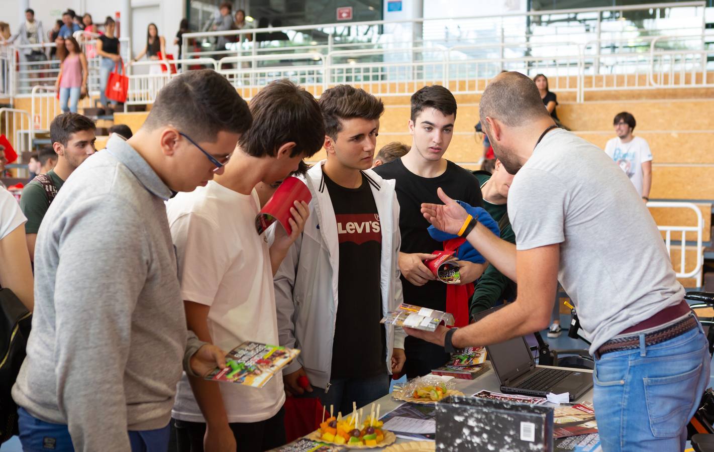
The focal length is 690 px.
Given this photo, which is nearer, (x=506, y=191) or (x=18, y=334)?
(x=18, y=334)

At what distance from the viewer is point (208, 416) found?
1.74 meters

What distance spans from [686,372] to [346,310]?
114 centimetres

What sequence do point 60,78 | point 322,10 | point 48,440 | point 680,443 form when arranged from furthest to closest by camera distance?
1. point 322,10
2. point 60,78
3. point 680,443
4. point 48,440

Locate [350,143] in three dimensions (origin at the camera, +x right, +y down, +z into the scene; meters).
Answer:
(-0.02, -0.30, 2.54)

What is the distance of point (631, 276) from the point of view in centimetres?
182

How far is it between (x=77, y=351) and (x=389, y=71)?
1146cm

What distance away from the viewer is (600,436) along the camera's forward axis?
1.87m

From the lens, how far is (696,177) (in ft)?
27.7

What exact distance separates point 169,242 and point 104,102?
12088 millimetres

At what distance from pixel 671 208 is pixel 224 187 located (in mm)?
7299

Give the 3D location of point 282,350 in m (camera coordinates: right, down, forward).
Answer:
(-0.17, 0.29, 1.63)

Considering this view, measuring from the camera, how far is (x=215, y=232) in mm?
1785

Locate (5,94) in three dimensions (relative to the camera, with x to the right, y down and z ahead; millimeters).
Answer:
(-7025, -2628, 13898)

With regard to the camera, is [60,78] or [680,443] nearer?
[680,443]

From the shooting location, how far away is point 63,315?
1310mm

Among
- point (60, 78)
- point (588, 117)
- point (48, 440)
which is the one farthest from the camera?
point (60, 78)

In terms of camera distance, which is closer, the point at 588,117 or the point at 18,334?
the point at 18,334

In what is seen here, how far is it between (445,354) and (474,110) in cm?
738

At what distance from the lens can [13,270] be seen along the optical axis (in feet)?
7.45

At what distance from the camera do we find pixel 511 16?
1168cm

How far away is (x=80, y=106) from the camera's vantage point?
13625 millimetres

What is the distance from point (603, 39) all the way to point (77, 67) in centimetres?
834
